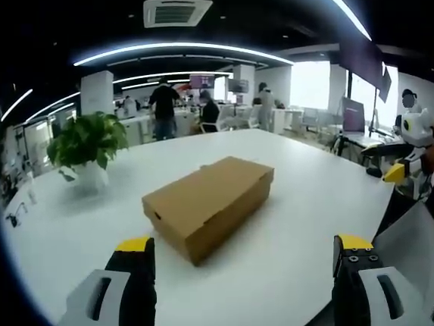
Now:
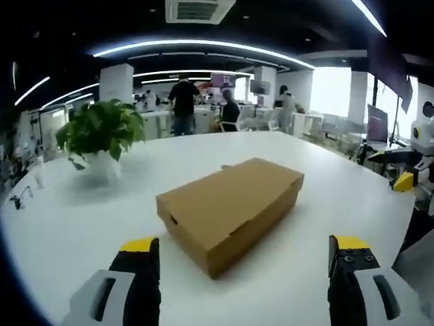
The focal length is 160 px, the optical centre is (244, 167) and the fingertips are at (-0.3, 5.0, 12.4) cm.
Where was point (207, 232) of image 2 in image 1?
[185, 222]
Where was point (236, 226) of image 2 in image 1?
[209, 216]
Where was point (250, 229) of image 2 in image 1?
[224, 219]
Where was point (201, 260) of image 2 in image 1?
[182, 248]
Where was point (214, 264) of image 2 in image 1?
[195, 251]
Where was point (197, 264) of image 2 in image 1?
[181, 253]
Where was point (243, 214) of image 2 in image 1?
[216, 206]
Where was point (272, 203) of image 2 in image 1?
[241, 196]
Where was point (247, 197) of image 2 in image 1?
[219, 192]
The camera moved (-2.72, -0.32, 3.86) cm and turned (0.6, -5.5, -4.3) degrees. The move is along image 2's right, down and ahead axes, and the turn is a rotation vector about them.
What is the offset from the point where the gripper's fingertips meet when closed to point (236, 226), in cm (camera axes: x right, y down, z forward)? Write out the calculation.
Same point in image 1: (209, 216)
Lens distortion: too large to triangulate
Depth ~ 21.2 cm
Right of the camera ~ -1.1 cm
Down from the camera ~ 8.1 cm
Offset = (right, down, depth) - fingertips = (-1.1, 8.1, 21.2) - (-0.3, 5.0, 12.4) = (-0.8, 3.1, 8.8) cm
Would the fingertips close on that exact spot? no
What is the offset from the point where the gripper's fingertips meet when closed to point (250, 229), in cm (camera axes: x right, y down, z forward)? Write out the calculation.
Same point in image 1: (224, 219)
Lens distortion: too large to triangulate
Depth ~ 23.8 cm
Right of the camera ~ 0.9 cm
Down from the camera ~ 9.6 cm
Offset = (right, down, depth) - fingertips = (0.9, 9.6, 23.8) - (-0.3, 5.0, 12.4) = (1.2, 4.6, 11.4) cm
Would the fingertips close on that exact spot? no
